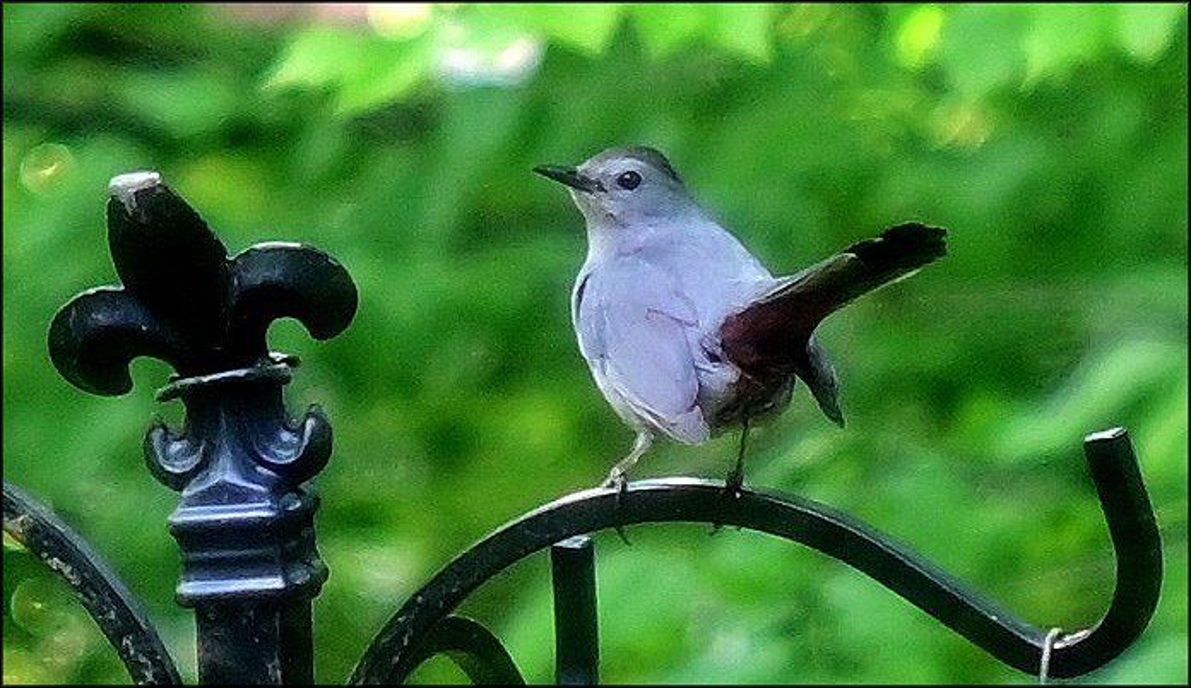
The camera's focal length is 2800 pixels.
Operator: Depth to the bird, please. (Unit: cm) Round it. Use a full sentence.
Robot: The bird is at a depth of 86 cm.
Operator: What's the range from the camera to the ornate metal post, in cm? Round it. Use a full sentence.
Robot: The distance between the lens and the ornate metal post is 81 cm.
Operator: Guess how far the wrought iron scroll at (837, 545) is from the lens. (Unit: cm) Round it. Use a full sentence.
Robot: The wrought iron scroll at (837, 545) sits 81 cm from the camera.
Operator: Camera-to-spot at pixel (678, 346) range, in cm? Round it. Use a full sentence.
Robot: The distance from the camera to the spot at pixel (678, 346) is 85 cm.
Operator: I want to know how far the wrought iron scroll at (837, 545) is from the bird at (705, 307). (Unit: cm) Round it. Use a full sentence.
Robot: The wrought iron scroll at (837, 545) and the bird at (705, 307) are 9 cm apart.
